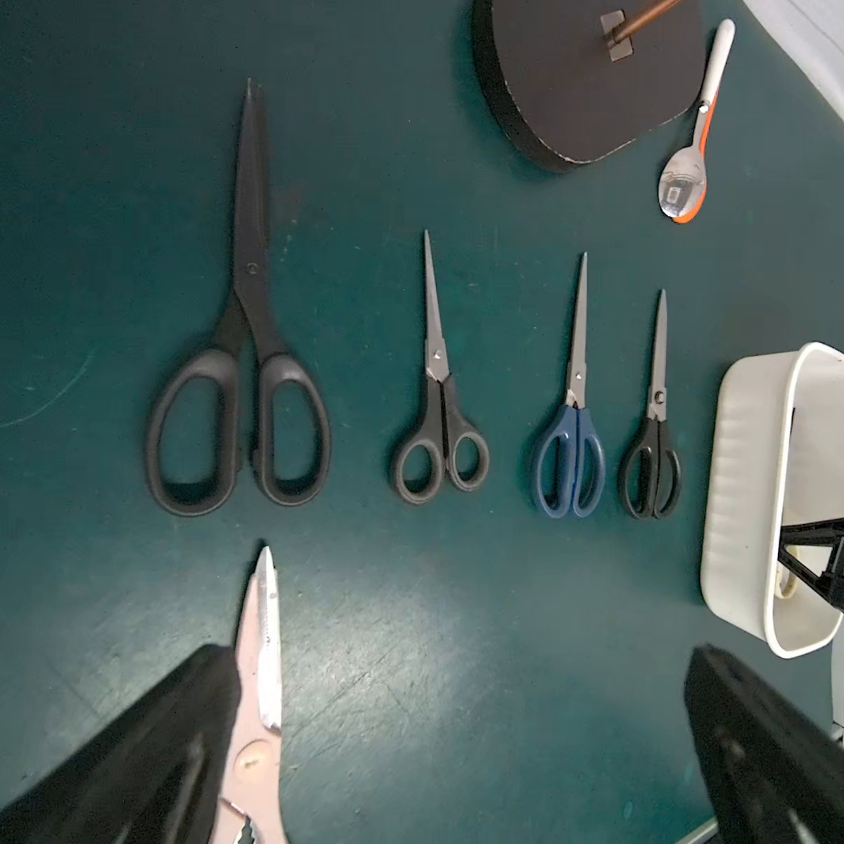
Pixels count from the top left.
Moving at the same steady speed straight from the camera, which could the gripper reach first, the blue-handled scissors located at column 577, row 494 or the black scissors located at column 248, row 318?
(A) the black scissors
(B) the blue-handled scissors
(A)

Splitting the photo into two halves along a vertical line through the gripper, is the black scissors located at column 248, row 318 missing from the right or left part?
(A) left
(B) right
(B)

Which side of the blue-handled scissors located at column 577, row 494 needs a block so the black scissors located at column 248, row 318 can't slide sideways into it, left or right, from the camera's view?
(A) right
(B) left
(B)

